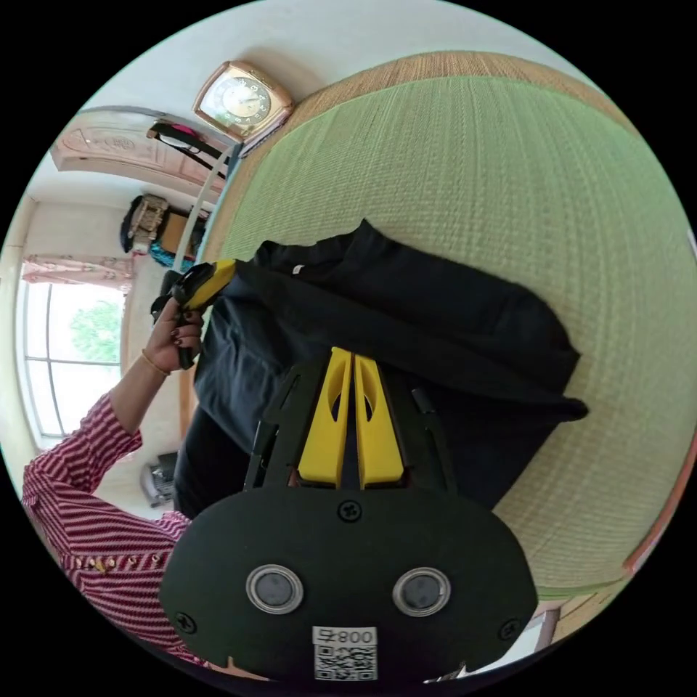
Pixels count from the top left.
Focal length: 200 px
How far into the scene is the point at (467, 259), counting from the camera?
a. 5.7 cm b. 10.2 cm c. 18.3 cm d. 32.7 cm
c
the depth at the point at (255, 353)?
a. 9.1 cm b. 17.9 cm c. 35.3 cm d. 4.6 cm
c
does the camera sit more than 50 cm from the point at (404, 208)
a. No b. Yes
a
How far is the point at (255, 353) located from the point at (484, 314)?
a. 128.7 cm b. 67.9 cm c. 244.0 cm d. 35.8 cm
d
